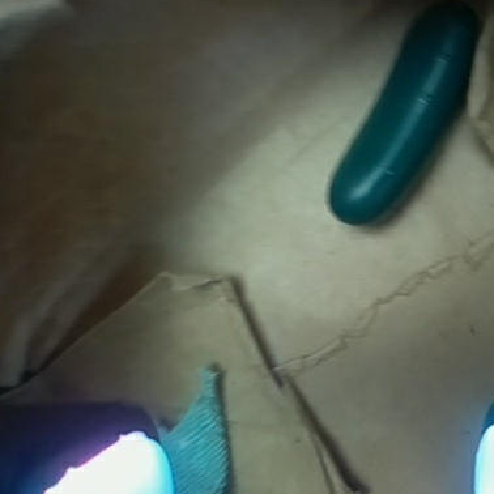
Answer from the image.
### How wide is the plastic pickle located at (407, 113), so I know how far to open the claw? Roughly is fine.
1 inch

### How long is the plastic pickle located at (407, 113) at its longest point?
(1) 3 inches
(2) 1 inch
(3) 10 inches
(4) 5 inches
1

